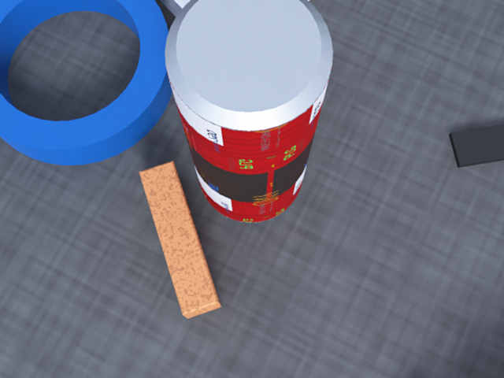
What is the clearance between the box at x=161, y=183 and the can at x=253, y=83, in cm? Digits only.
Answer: 0.9
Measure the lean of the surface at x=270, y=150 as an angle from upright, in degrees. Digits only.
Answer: 0
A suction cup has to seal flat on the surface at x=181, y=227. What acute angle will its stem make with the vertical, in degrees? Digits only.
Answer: 0
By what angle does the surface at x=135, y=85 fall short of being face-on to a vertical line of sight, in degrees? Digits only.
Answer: 0
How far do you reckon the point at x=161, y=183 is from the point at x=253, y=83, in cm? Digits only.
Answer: 11.9
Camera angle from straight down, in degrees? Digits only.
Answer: 16
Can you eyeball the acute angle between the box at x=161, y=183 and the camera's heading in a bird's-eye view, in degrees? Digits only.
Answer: 18
